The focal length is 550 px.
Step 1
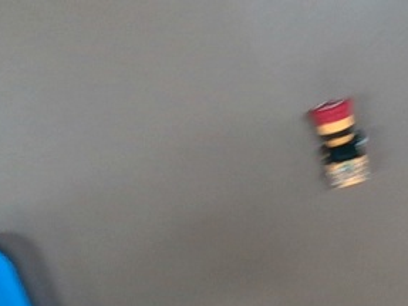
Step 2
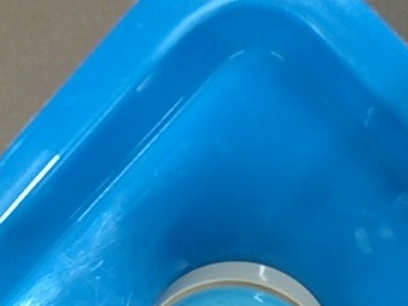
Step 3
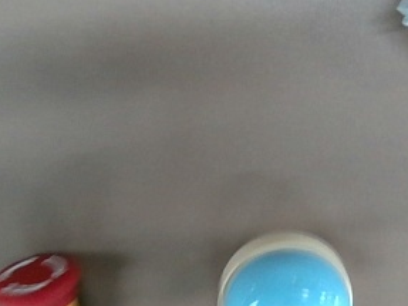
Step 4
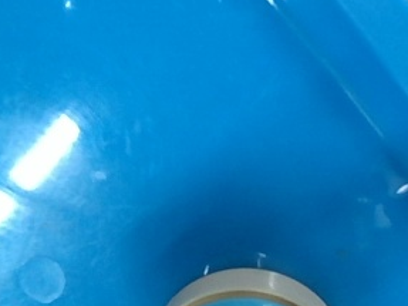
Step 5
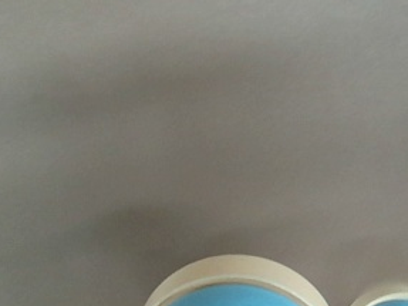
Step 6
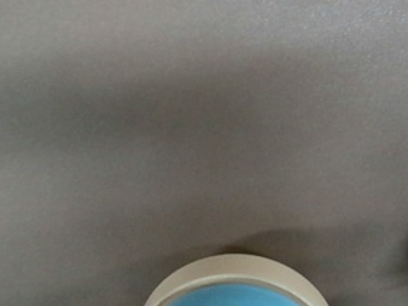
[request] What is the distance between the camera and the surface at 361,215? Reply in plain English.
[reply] Looks like 17.5cm.
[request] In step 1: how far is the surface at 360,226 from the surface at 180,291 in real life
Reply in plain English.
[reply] Looks like 19.5cm.
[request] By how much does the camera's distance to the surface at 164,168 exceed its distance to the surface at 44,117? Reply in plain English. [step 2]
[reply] Close to 2.9cm.
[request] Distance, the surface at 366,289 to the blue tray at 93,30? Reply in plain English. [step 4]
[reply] Around 11.3cm, point to point.
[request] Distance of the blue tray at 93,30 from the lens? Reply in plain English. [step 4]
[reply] Depth: 16.2cm.
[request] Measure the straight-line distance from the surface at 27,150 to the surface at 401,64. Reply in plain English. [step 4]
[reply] That's roughly 11.4cm.
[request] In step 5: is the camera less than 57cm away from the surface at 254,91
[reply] yep
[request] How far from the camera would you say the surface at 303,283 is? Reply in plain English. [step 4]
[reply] 16.9cm, roughly.
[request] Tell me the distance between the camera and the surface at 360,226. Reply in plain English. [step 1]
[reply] I'd say 52.5cm.
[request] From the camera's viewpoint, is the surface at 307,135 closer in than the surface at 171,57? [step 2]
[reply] nope
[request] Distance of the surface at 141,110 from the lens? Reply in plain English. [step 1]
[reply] Somewhere near 54.0cm.
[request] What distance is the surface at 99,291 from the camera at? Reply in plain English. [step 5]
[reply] Somewhere near 32.3cm.
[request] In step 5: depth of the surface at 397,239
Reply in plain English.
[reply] I'd estimate 29.5cm.
